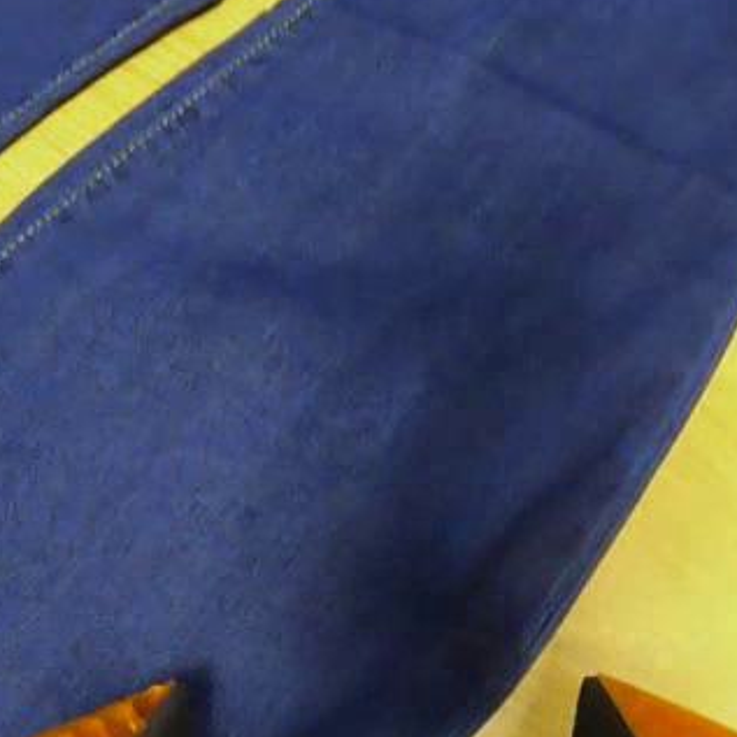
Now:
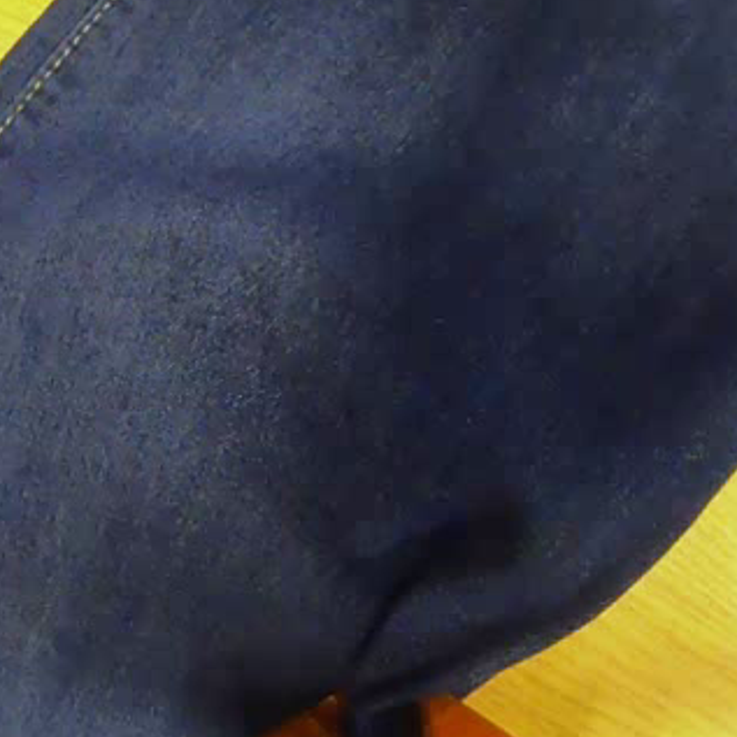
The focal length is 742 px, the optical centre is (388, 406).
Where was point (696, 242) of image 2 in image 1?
[563, 319]
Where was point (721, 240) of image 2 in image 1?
[583, 318]
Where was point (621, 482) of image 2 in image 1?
[499, 490]
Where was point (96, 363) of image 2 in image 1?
[102, 377]
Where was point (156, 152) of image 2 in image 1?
[175, 235]
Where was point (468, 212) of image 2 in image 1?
[394, 292]
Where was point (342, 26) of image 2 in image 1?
[320, 161]
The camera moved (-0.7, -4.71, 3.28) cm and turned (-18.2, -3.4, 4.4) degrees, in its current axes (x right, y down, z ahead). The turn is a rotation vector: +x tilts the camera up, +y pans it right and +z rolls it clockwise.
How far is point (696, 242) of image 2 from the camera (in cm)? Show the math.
Match in image 1: (563, 319)
Lens distortion: too large to triangulate
Estimated depth: about 12.2 cm
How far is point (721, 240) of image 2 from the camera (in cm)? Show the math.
Match in image 1: (583, 318)
Lens distortion: too large to triangulate
Estimated depth: about 12.2 cm
